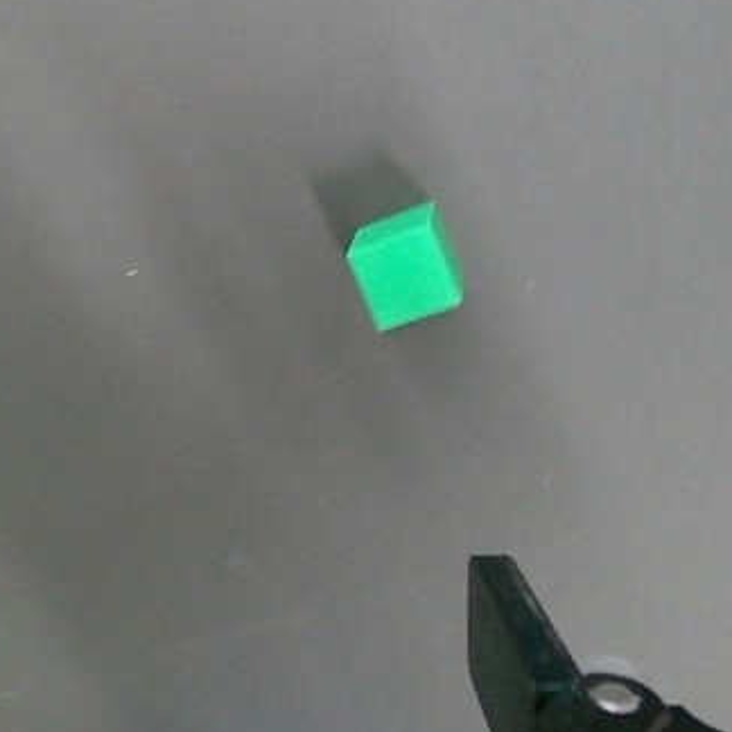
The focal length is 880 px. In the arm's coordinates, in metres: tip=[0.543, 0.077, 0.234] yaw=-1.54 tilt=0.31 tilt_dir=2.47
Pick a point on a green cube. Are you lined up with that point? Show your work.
Green cube: pixel (403, 258)
Where the gripper would land: (349, 276)
Error right in the image ≈ 0.021 m
Error up in the image ≈ 0.008 m
Image right, in the arm's axes = (cos(yaw), sin(yaw)) = (cos(-1.54), sin(-1.54)) = (0.031, -1.000)
Image up, in the arm's axes = (-sin(yaw), cos(yaw)) = (1.000, 0.031)
Move = error right * image right + error up * image up = 0.021 * (0.031, -1.000) + 0.008 * (1.000, 0.031) = (0.009, -0.021) m
Goal = tip + move = (0.543, 0.077) + (0.009, -0.021) = (0.552, 0.056) m
Length of the move = sqrt(0.009^2 + (-0.021)^2) = 0.023 m
Lined up (within 0.02 m)? 0.023 >= 0.02, so no
